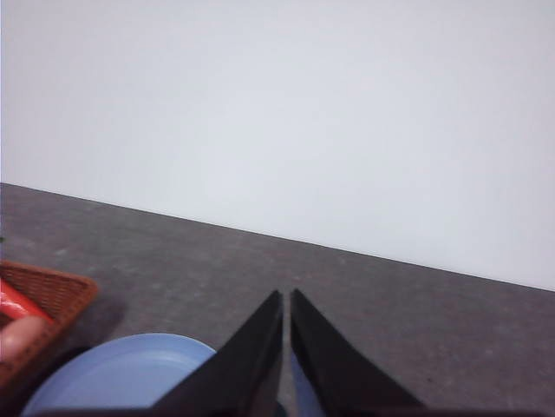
* **depth of pixel [386, 350] (cm):** 53
* **pixel [116, 64] observed depth (cm):** 75
* **distance from camera to pixel [349, 92] (cm):** 67
* **pixel [305, 94]–pixel [386, 350] distance (cm):** 43
* **depth to pixel [297, 119] (cm):** 71
* **shallower of pixel [447, 254] and pixel [481, 111]:** pixel [481, 111]
* **pixel [305, 94] depth estimate (cm):** 69
